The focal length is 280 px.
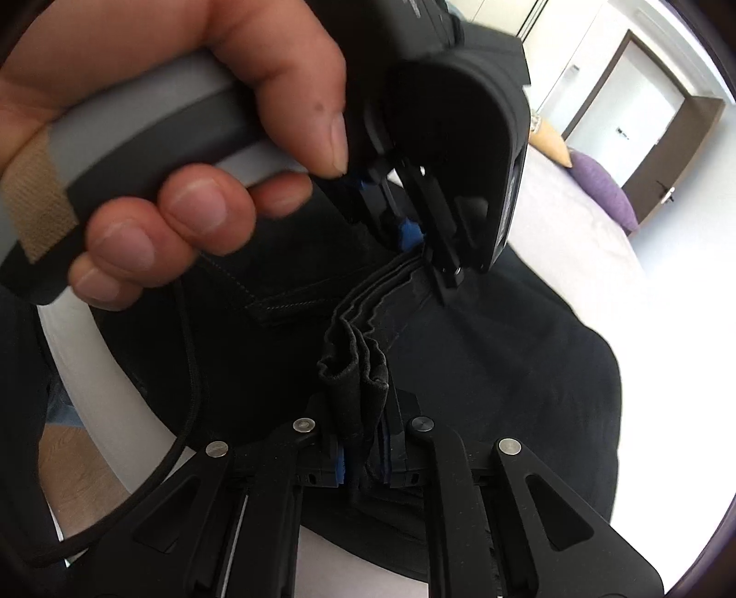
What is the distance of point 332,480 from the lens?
72 mm

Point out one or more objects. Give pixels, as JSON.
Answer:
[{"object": "door", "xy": [658, 131]}, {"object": "pants", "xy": [506, 368]}, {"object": "yellow pillow", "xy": [552, 142]}, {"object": "black cable", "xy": [195, 389]}, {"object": "purple pillow", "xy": [603, 188]}]

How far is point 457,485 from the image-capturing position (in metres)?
0.058

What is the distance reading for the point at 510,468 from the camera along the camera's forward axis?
0.064 metres

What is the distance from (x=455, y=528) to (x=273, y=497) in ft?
0.134

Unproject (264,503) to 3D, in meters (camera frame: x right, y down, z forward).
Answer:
(-0.023, 0.044, 0.050)

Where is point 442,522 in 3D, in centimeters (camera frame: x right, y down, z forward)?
(1.6, 4.6, 4.7)

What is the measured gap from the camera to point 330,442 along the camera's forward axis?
0.081 metres

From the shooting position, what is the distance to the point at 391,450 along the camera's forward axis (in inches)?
3.04

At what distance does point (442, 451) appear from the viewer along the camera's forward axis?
2.79 inches

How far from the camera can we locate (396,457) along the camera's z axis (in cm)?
7.5

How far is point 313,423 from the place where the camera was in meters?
0.084
